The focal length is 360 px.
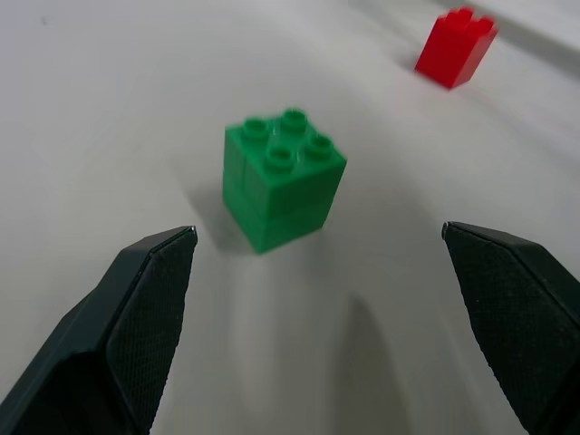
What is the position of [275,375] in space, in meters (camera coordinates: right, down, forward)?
(-0.004, 0.046, 0.104)

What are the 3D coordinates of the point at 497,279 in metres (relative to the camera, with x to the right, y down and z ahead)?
(0.045, 0.013, 0.077)

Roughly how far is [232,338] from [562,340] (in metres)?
0.08

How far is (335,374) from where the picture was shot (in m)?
0.11

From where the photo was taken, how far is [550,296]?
0.06 metres

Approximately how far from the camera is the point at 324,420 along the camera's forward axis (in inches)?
3.86

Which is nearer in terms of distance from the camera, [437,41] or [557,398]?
[557,398]

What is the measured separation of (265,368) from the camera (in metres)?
0.10

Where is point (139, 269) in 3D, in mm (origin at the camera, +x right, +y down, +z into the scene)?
(-29, 10, 69)

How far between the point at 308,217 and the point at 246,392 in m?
0.06

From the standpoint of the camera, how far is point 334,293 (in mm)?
125

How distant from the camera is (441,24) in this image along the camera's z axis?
0.739 ft

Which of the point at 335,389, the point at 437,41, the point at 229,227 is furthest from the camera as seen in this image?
the point at 437,41

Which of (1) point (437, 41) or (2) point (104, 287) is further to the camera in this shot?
(1) point (437, 41)

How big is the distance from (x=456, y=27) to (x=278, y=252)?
0.19m

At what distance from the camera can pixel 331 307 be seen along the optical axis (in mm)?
121

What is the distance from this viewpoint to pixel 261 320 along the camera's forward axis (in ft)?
0.38

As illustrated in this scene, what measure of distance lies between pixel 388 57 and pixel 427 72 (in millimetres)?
31

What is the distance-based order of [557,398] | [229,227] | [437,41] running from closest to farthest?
[557,398], [229,227], [437,41]

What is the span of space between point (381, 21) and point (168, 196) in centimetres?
25.4

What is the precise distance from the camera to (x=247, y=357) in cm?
10.6

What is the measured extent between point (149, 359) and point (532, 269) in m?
0.07

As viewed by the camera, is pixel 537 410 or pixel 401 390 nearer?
pixel 537 410
